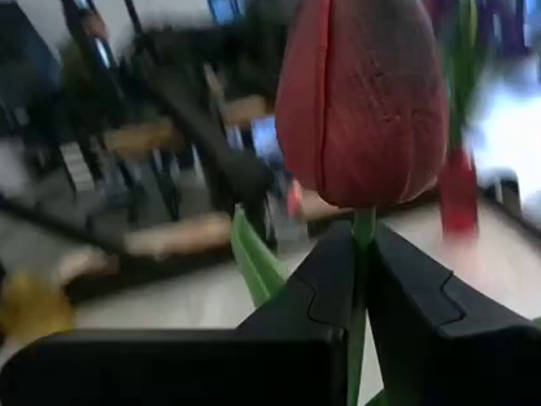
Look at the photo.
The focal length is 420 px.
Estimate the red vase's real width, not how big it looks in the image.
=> 5.2 cm
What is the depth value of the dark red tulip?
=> 8.2 cm
